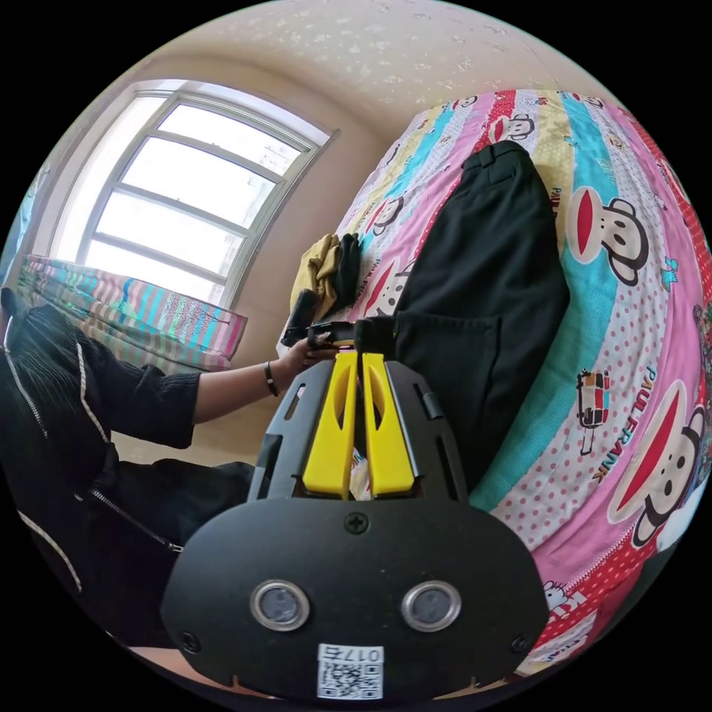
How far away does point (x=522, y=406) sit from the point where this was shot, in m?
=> The depth is 0.221 metres.
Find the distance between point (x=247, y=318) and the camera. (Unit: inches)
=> About 51.9 inches.
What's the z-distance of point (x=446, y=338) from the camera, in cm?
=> 32.2 centimetres, roughly.
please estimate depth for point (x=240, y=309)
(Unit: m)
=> Approximately 1.329 metres.
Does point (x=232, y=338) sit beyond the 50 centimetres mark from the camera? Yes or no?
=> yes
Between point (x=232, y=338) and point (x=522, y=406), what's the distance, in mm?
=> Approximately 1526 millimetres.
